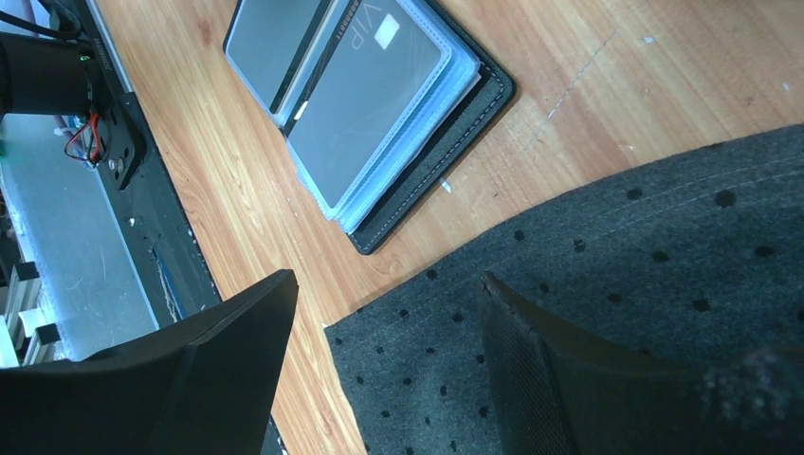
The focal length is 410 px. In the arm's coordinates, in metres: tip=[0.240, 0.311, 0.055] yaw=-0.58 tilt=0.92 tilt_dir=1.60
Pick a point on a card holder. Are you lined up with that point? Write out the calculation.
Card holder: at (484, 104)
Spot straight below the gripper: (426, 262)
Offset right in the picture ≈ 0.024 m
Offset up in the picture ≈ 0.062 m
Picture right, in the arm's axes = (cos(yaw), sin(yaw)) = (cos(-0.58), sin(-0.58)) = (0.836, -0.548)
Picture up, in the arm's axes = (-sin(yaw), cos(yaw)) = (0.548, 0.836)
Move = offset right × picture right + offset up × picture up = 0.024 × (0.836, -0.548) + 0.062 × (0.548, 0.836) = (0.054, 0.039) m
Target = tip + move = (0.240, 0.311) + (0.054, 0.039) = (0.294, 0.350) m
Length of the move = √(0.054² + 0.039²) = 0.067 m
Lined up (within 0.02 m)? 0.067 ≥ 0.02, so no
